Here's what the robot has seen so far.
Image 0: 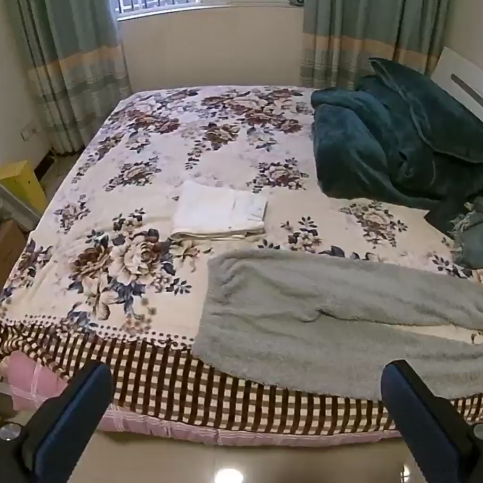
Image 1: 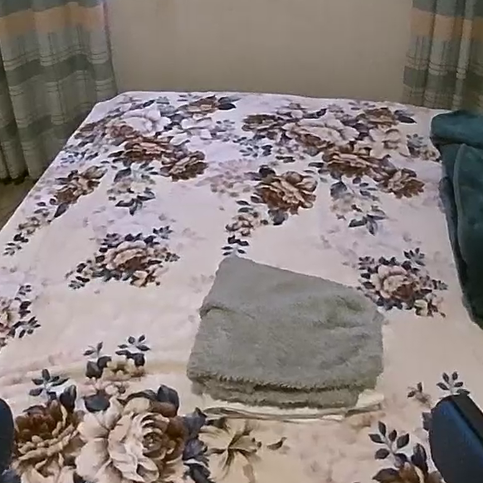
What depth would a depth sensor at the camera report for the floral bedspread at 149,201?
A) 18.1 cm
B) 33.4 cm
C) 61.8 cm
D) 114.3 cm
D
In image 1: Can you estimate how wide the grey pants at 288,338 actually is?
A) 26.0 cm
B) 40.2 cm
A
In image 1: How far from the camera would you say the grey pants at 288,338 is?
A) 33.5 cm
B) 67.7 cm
B
